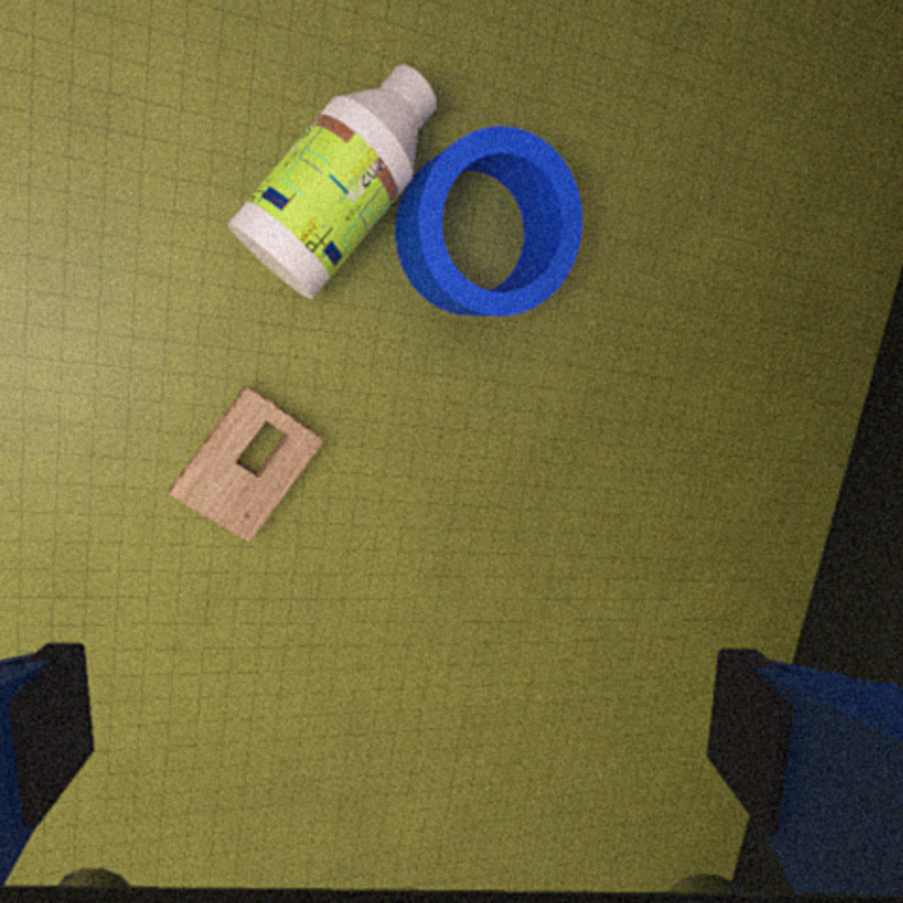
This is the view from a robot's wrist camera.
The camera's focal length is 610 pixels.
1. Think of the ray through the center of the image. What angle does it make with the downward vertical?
25 degrees
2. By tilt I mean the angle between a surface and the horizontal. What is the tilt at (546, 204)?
90 degrees
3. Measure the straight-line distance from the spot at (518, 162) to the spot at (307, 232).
5.4 in
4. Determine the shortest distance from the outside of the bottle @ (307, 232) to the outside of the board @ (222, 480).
2.5 in
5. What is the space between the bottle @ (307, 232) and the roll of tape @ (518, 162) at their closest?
0.2 in
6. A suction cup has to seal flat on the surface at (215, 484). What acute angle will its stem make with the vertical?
0 degrees
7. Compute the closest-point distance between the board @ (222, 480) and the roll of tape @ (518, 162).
4.4 in
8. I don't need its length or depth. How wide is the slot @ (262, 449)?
0.7 in
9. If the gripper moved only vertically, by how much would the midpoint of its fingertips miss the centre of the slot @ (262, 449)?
1.0 in
